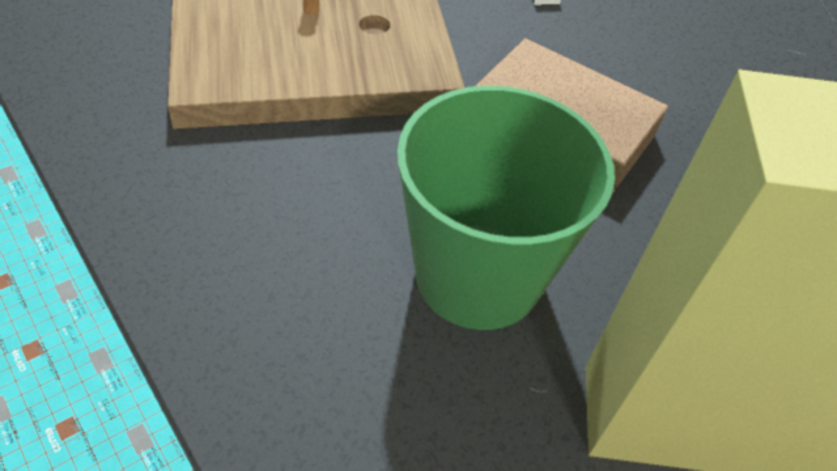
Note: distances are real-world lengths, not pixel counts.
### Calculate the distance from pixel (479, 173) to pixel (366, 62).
Approximately 124 mm

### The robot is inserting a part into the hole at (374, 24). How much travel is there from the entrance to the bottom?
Approximately 7 mm

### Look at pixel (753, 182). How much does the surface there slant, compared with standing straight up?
Approximately 0°

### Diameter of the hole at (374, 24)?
Approximately 20 mm

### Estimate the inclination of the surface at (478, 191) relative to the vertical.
Approximately 9°

